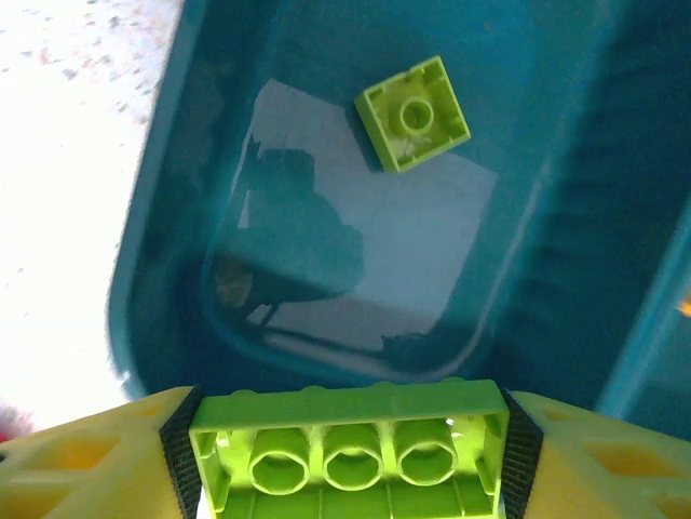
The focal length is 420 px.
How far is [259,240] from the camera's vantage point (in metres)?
0.176

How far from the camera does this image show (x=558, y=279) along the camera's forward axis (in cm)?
17.5

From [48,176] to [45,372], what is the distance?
8.1 centimetres

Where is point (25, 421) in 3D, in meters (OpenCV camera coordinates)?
(-0.135, 0.069, 0.176)

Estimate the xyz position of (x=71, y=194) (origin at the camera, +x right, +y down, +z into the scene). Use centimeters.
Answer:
(-10.8, -2.5, 16.4)

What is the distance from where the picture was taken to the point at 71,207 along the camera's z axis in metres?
0.164

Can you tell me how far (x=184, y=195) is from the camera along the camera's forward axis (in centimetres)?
13.2

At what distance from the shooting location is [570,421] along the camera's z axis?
0.242ft

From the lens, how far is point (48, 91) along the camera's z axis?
0.511ft

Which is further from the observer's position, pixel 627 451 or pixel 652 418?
pixel 652 418

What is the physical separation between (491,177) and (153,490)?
6.76 inches

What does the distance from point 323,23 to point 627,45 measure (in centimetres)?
12.7

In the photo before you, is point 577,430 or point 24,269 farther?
point 24,269

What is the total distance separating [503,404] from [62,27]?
19.1 cm

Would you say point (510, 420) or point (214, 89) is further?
point (214, 89)

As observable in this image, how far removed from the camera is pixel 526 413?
7.7 centimetres

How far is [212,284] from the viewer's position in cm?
17.5
